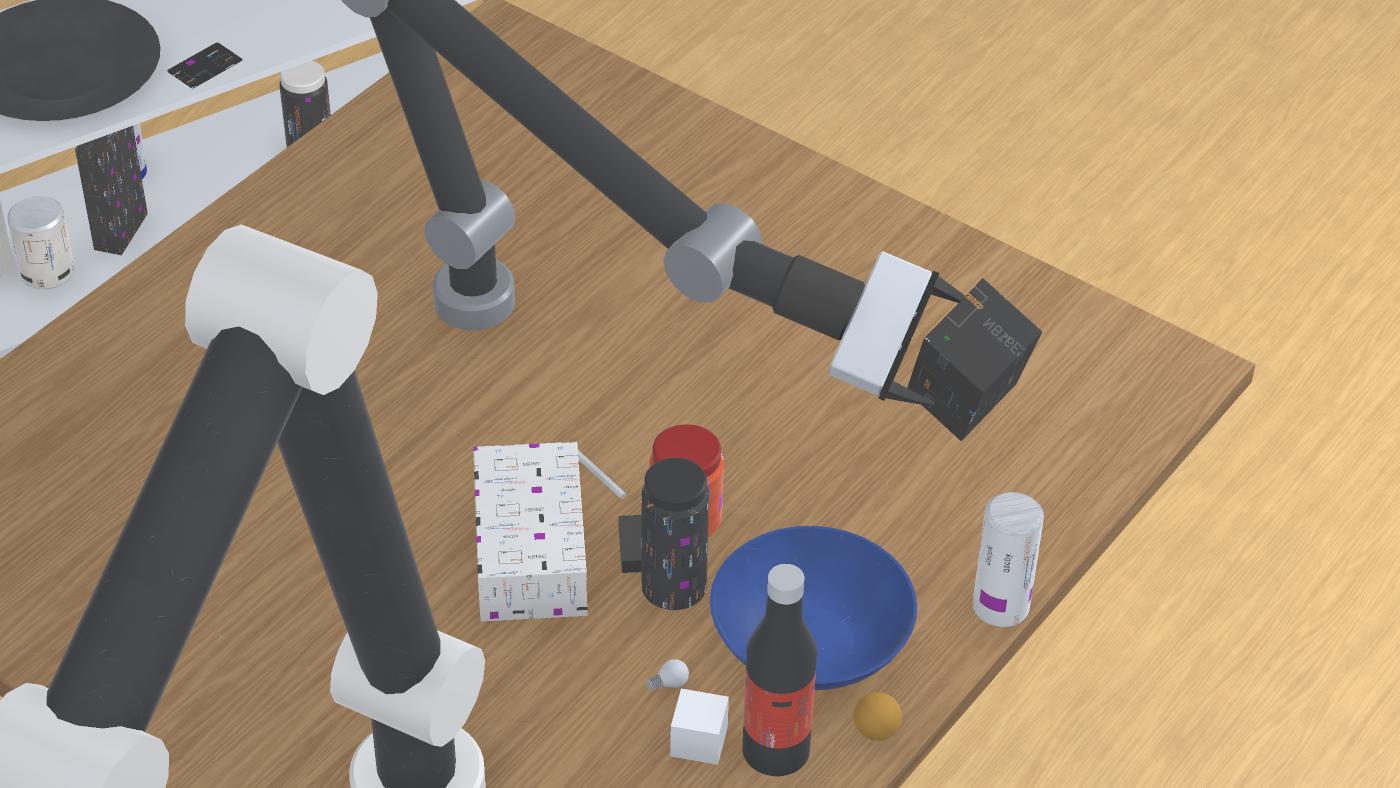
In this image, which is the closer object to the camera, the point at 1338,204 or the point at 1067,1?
the point at 1338,204

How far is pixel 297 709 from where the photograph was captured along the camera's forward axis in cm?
244.0

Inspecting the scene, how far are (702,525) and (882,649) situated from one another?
0.200 meters

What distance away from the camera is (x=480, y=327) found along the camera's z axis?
2.784 metres

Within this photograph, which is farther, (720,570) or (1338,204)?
(1338,204)

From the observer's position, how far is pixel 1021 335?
2.365 m

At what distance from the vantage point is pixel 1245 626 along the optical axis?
3.335m

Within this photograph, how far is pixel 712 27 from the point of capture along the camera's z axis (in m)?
4.166

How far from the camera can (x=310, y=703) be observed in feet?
8.023

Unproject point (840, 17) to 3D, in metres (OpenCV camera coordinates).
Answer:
(0.216, -0.579, 4.190)

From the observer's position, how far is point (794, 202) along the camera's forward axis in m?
2.941

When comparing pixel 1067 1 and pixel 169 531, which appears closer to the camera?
pixel 169 531

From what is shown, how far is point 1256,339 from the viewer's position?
3697 mm

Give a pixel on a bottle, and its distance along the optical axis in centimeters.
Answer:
[780, 680], 230.3 centimeters

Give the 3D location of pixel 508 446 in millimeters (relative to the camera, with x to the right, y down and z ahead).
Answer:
(-182, 50, 2589)

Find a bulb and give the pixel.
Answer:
(669, 675)

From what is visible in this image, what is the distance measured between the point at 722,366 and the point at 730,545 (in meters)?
0.243

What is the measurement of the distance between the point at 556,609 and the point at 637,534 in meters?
0.116

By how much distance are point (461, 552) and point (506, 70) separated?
0.455m
